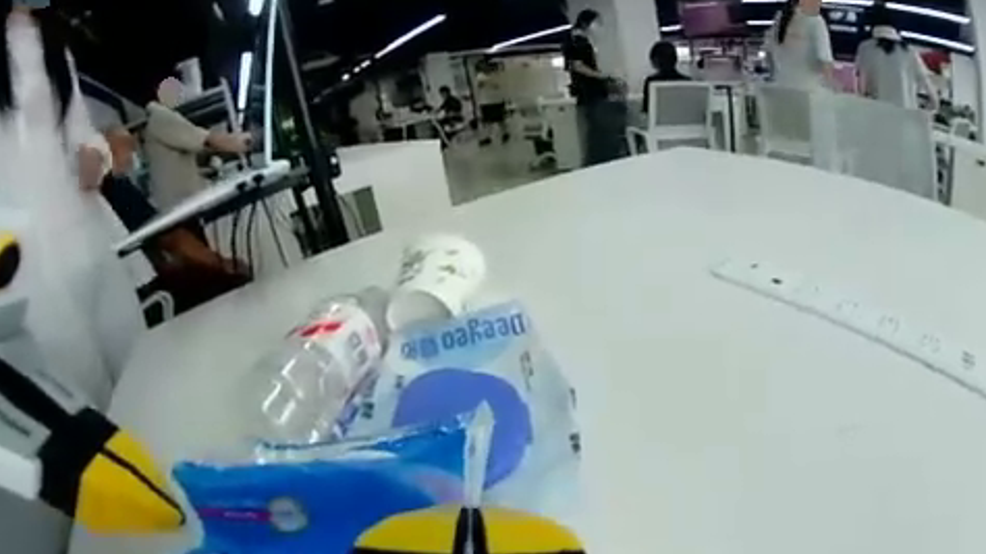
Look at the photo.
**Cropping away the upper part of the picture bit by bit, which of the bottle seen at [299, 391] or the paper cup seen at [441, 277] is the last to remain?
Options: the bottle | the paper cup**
the bottle

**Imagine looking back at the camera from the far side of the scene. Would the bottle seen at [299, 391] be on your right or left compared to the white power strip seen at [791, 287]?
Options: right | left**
right

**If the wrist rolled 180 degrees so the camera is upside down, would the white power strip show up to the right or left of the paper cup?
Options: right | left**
left

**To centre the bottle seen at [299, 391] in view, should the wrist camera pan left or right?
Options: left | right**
left

